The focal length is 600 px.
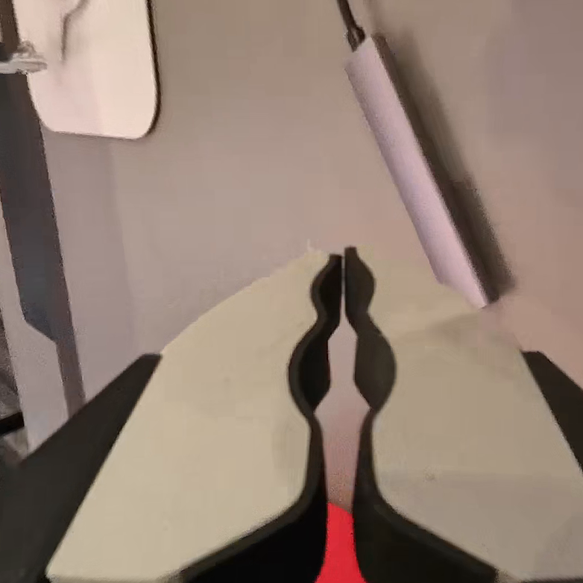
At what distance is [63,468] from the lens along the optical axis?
78 millimetres

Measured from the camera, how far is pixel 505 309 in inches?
8.37

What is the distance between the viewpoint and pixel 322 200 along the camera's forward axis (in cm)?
27.0

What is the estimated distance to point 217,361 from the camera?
94 millimetres

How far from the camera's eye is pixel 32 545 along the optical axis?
6.9cm

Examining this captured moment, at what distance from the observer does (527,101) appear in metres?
0.189
